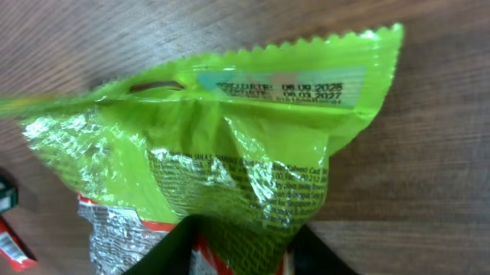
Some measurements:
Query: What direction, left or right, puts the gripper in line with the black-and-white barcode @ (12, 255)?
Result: Left.
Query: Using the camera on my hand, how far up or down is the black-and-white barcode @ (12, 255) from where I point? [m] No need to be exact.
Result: 0.13 m down.
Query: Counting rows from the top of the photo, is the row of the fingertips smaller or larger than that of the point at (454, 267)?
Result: Smaller.
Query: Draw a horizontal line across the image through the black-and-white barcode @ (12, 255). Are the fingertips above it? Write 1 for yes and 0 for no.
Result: 1.
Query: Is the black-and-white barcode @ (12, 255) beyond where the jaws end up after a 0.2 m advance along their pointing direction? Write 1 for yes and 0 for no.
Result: 0
